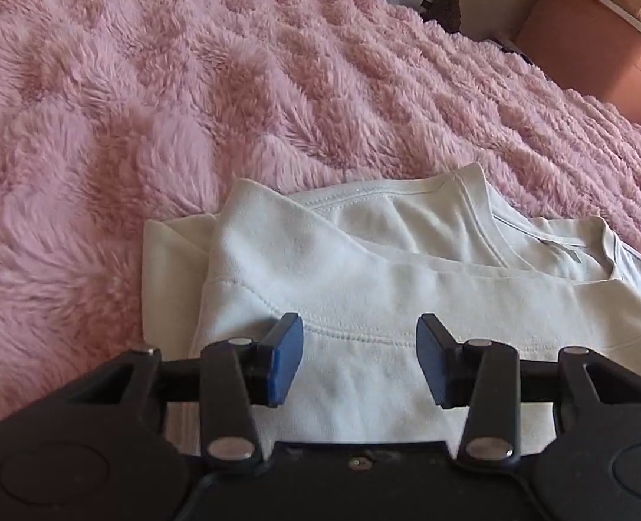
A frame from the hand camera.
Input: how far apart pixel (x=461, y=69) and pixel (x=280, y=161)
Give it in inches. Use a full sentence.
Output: The Euclidean distance from pixel (x=461, y=69) to pixel (x=280, y=161) measures 14.8 inches.
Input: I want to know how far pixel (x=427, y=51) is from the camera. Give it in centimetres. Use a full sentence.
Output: The depth of pixel (x=427, y=51) is 52.7 centimetres.
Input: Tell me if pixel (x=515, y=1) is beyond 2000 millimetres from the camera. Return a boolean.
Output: false
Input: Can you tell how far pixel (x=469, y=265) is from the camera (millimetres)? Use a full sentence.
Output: Pixel (x=469, y=265) has a depth from the camera of 248 millimetres.
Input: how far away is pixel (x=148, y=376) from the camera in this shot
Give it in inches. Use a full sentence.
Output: From where the picture was taken, pixel (x=148, y=376) is about 3.4 inches away.
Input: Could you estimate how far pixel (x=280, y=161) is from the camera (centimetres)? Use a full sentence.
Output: Pixel (x=280, y=161) lies at roughly 24.1 centimetres from the camera.
